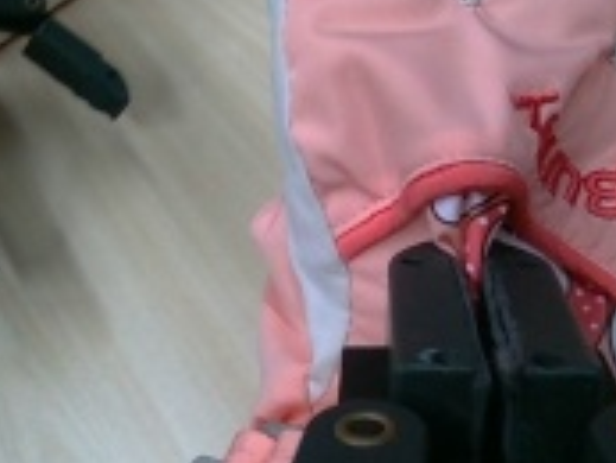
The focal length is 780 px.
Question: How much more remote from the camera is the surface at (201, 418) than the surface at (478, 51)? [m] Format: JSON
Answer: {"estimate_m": 0.148}

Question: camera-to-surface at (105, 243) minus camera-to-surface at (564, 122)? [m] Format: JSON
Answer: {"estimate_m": 0.189}

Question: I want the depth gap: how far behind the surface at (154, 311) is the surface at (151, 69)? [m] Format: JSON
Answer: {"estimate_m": 0.064}

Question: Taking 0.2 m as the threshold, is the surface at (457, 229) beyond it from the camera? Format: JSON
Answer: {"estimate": false}

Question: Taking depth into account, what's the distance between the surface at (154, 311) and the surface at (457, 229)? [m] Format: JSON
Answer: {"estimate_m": 0.194}

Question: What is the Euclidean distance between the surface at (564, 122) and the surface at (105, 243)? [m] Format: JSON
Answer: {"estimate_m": 0.222}

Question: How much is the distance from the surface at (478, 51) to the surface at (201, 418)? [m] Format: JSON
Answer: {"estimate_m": 0.180}

